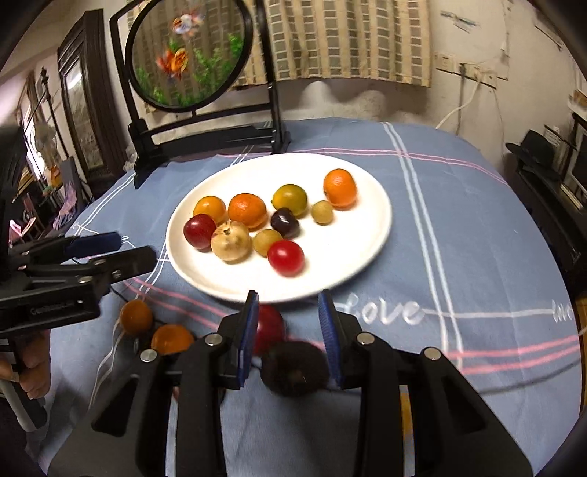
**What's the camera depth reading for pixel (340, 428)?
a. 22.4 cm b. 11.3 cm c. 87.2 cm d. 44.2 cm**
b.

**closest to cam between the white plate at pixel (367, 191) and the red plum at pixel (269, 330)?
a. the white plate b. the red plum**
b.

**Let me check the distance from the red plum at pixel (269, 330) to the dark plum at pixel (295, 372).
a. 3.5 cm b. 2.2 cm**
a.

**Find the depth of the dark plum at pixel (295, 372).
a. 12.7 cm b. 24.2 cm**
a.

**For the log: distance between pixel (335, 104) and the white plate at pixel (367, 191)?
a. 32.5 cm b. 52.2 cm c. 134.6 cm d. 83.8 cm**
d.

